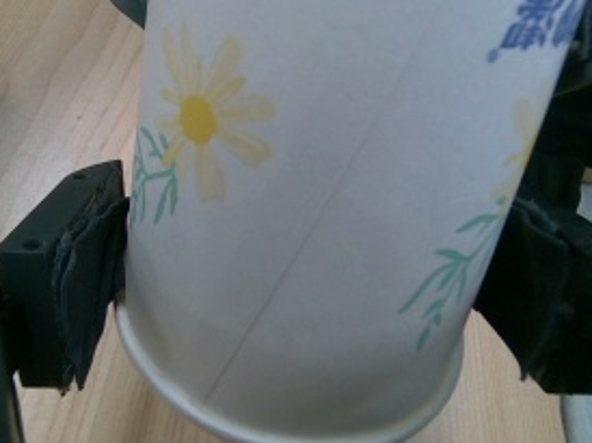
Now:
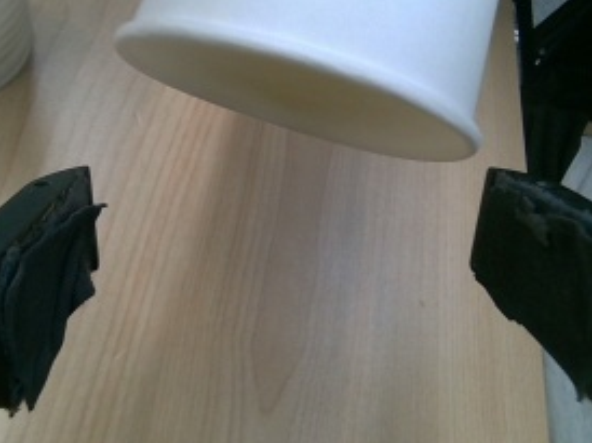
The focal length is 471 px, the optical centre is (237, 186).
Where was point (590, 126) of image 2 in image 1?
[588, 172]
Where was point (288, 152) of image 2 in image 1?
hidden
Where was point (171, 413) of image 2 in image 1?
out of view
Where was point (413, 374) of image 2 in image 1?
out of view
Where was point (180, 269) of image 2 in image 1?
[131, 377]
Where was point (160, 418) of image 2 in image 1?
out of view
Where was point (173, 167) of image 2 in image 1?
hidden
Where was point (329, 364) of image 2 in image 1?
out of view
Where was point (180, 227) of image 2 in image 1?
hidden
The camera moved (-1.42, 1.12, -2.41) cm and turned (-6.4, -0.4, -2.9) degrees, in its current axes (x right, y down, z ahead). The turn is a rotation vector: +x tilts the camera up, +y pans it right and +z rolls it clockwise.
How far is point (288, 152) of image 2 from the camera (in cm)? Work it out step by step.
Same point in image 1: hidden, so can't triangulate
Depth by eye ≈ 22.1 cm
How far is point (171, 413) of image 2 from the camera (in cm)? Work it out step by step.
Same point in image 1: out of view, so can't triangulate
Depth by eye ≈ 16.4 cm
